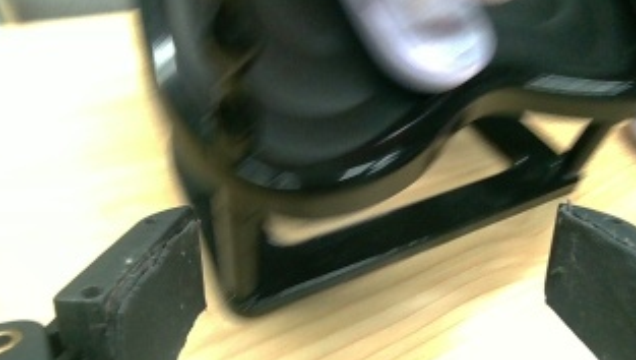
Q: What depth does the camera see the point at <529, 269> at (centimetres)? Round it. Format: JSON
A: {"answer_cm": 27}
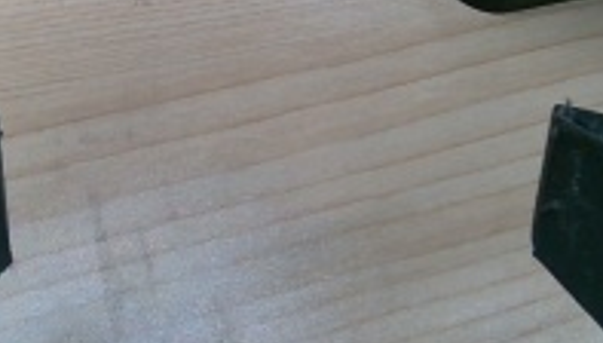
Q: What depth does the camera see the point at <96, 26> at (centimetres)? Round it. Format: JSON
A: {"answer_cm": 16}
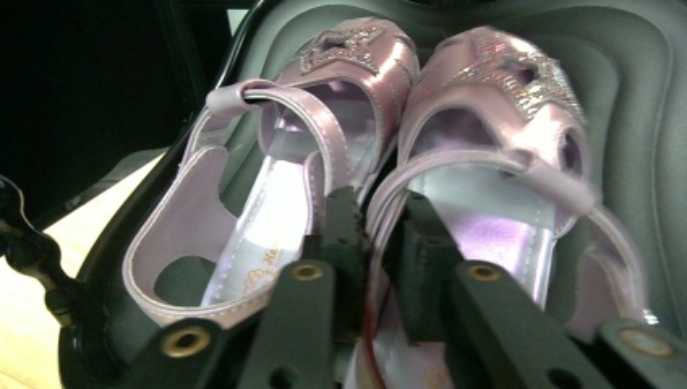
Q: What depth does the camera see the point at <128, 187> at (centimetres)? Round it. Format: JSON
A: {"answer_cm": 44}
